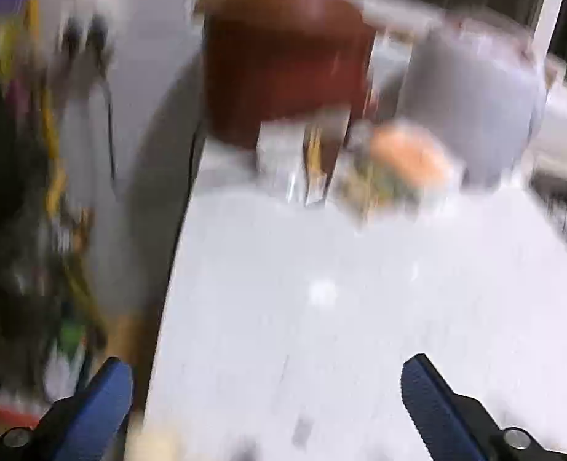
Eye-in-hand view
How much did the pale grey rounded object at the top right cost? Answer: I can't tell its price from the photo.
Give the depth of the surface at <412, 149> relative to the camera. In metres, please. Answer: 0.436
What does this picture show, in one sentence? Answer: A blurry view from above a white surface shows a reddish-brown pot, a pale grey rounded object and some small packages at the far end, with two blue gripper fingers at the bottom edge.
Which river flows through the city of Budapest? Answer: The Danube
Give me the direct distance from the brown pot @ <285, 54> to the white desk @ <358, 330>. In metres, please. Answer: 0.274
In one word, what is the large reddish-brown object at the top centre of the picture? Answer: Pot
